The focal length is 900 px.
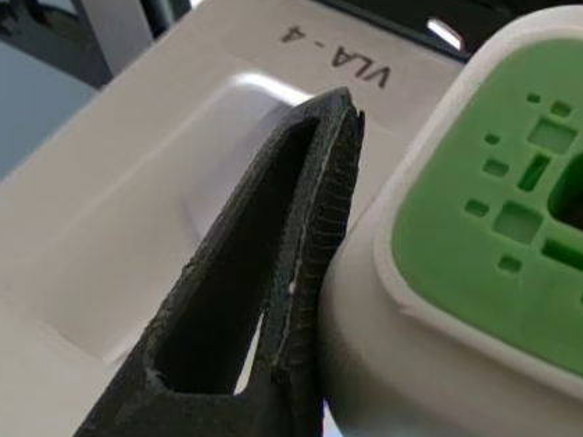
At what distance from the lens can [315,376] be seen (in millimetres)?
98

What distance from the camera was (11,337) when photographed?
368 mm

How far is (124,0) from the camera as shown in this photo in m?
0.53

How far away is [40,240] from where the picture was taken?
1.284ft

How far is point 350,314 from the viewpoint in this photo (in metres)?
0.09

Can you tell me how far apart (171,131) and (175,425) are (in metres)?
0.34

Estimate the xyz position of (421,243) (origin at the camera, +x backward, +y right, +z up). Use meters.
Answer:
(-0.091, 0.013, -0.003)

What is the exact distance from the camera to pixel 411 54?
42.6cm

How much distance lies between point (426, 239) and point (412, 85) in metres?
0.33

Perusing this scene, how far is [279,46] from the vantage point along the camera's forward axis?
44.3 centimetres

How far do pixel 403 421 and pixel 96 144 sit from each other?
343 millimetres

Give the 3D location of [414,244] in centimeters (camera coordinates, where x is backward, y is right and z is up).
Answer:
(-9.1, 1.3, -0.3)

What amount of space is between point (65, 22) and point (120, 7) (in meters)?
0.09

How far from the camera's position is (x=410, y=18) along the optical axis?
0.43 meters

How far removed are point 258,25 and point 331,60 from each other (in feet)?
0.15

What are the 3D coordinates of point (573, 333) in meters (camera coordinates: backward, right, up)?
(-0.083, 0.027, -0.011)

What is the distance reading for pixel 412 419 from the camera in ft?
0.29
